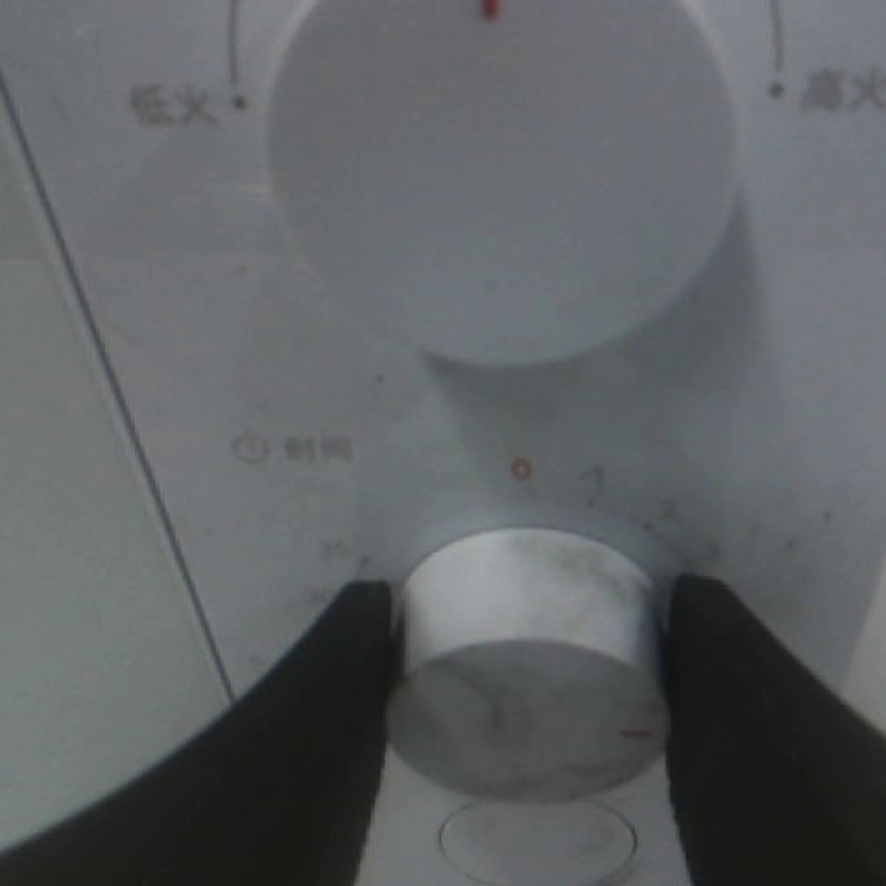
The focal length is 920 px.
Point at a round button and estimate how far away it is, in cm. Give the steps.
Location: (502, 185)
Edges: (272, 182), (733, 182)
Apparent span = 733 - 272 = 461 px
True span: about 3.6 cm
Depth = focal length * true span / apparent span = 920 * 3.6 / 461 = 7.2 cm
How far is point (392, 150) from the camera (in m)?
0.07
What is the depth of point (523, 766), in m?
0.12
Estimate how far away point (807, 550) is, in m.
0.12
